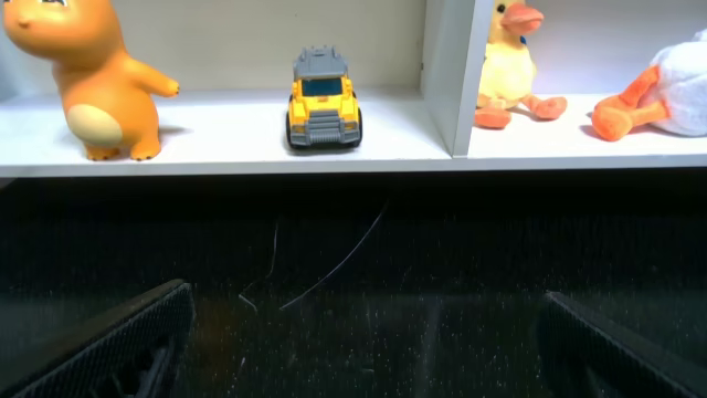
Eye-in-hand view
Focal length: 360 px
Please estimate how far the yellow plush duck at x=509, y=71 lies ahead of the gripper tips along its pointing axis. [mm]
approximately 291 mm
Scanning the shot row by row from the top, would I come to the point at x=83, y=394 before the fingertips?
no
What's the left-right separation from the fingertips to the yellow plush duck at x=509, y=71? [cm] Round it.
14 cm to the right
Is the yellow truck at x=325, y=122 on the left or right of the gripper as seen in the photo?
left
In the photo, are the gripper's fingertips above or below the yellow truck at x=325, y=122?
below
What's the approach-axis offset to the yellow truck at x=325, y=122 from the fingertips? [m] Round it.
approximately 0.21 m
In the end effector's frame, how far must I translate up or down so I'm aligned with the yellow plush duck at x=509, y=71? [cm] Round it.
3 cm up
